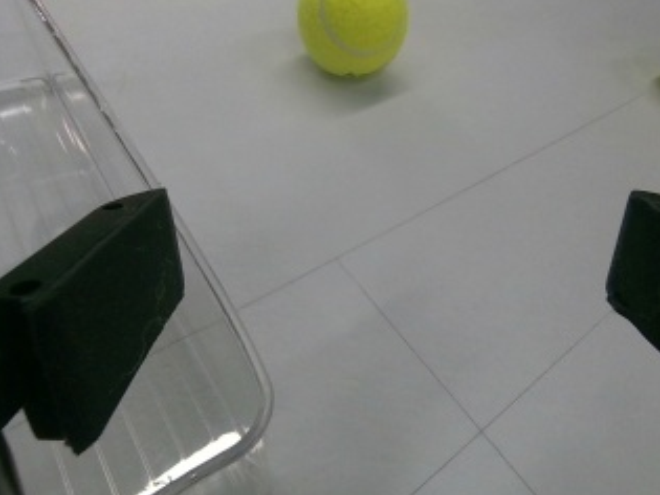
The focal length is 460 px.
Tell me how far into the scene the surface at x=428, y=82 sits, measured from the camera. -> Its depth is about 30 cm.
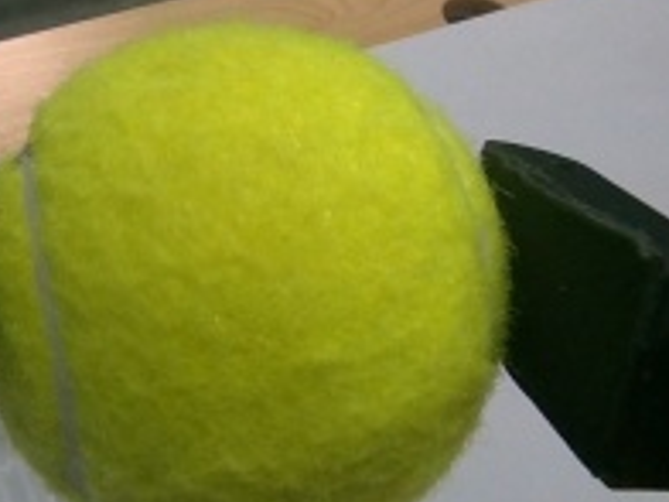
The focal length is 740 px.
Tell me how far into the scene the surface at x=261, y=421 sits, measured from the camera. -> Its depth is about 6 cm.
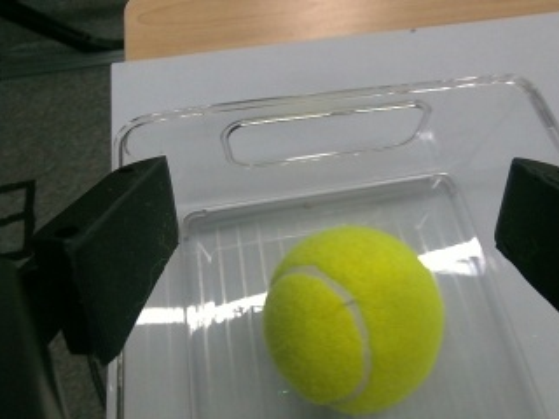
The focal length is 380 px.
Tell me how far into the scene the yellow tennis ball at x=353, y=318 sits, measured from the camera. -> Its depth is about 11 cm.
